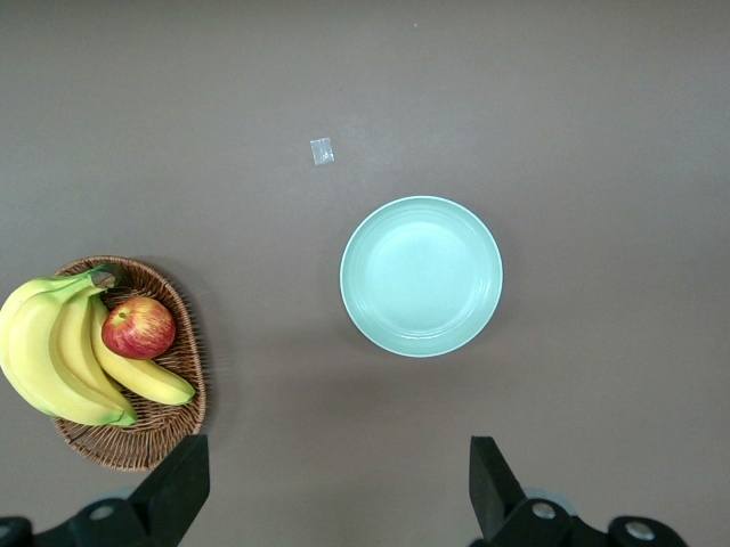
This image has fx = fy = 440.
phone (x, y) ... Not in the image
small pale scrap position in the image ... 322,150
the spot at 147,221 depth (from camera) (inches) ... 22
